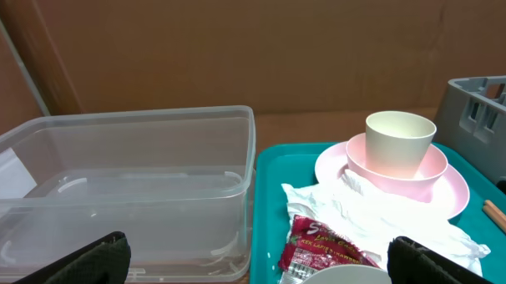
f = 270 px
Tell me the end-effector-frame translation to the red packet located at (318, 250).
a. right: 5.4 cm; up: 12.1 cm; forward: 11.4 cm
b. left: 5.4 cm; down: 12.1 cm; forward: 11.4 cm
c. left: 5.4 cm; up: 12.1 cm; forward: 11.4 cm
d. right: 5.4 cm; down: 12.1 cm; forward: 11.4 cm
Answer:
d
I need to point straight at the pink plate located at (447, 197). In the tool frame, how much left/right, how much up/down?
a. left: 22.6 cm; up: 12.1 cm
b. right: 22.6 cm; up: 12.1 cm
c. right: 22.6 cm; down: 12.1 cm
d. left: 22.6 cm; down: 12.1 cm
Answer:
c
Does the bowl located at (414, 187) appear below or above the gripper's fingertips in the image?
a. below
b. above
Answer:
b
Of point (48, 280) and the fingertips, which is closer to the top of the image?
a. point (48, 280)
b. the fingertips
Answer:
b
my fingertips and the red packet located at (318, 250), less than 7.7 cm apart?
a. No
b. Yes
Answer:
a
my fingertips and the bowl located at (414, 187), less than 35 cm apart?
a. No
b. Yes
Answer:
b
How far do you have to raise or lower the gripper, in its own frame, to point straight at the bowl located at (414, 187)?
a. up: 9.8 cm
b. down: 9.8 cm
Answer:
b
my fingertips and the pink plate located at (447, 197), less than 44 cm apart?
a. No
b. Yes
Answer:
b
